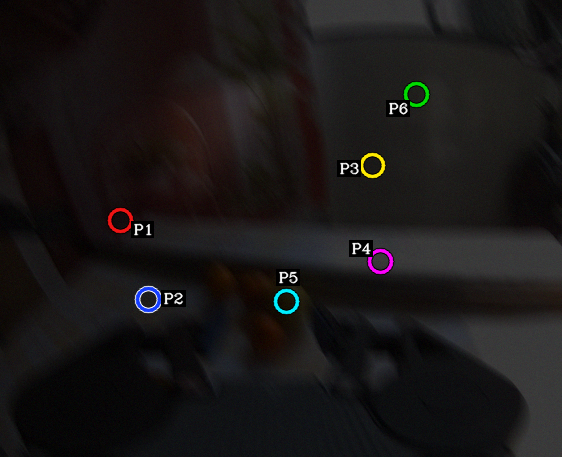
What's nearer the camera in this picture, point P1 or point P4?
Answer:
point P4
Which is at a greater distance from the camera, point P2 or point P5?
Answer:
point P2
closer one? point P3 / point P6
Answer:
point P6
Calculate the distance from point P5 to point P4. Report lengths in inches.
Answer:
6.3
